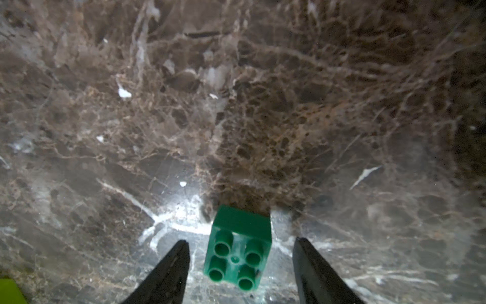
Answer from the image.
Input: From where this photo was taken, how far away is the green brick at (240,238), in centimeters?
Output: About 8.7 cm.
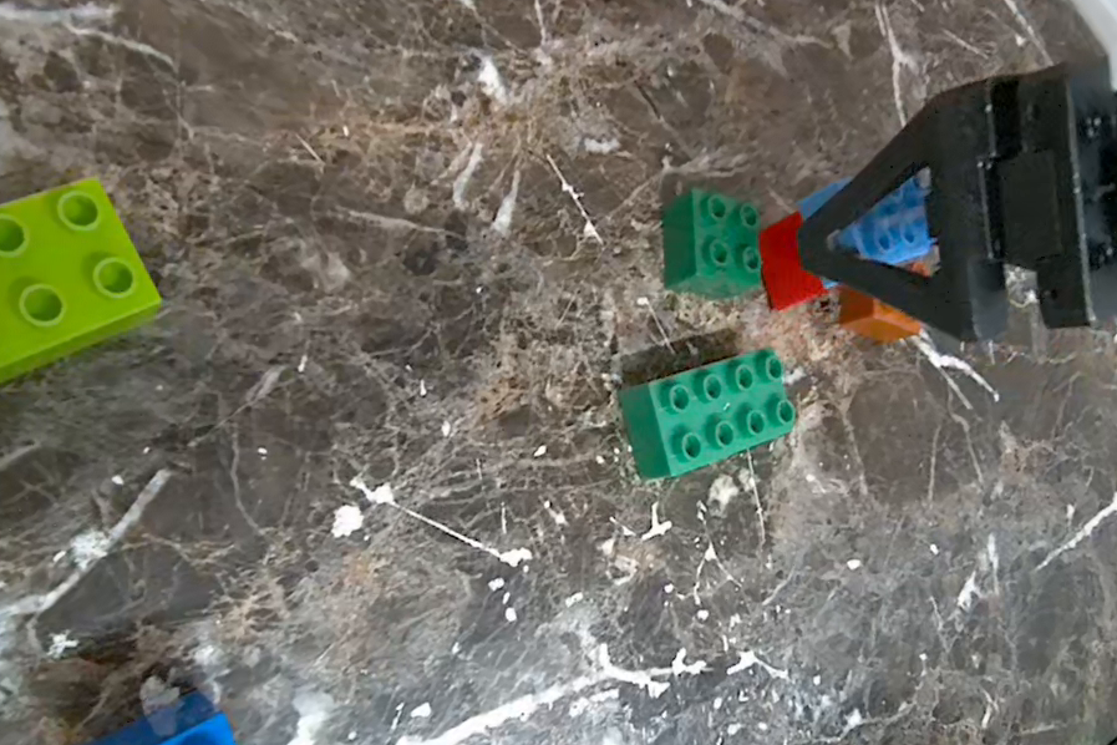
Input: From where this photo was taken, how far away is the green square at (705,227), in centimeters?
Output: About 31.0 cm.
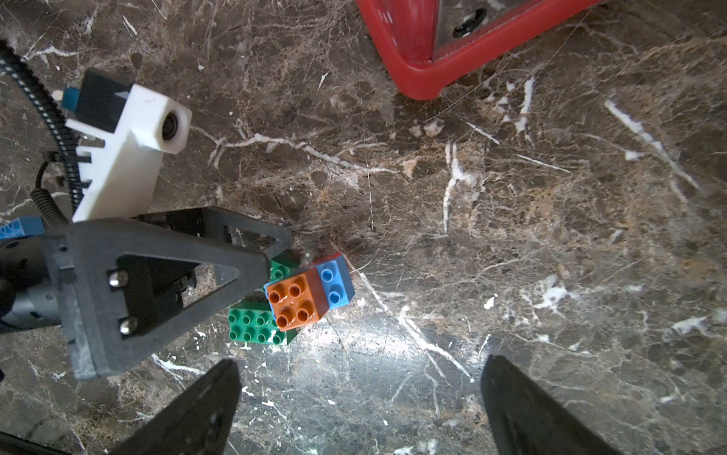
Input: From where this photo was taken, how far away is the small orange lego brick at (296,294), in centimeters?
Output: About 17.2 cm.
